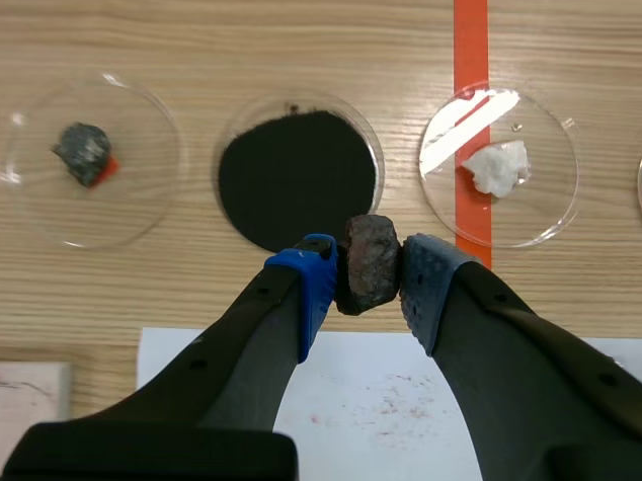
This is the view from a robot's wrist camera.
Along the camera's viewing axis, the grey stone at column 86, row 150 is 19.2 centimetres out.
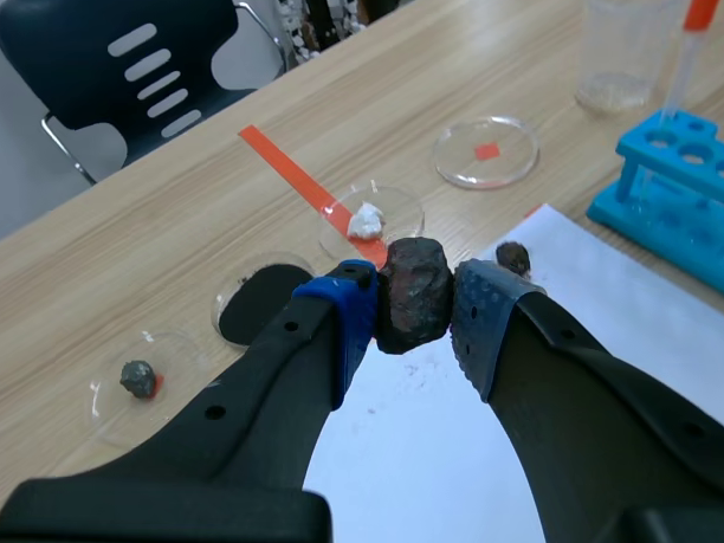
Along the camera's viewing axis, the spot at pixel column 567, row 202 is 36.9 centimetres out.
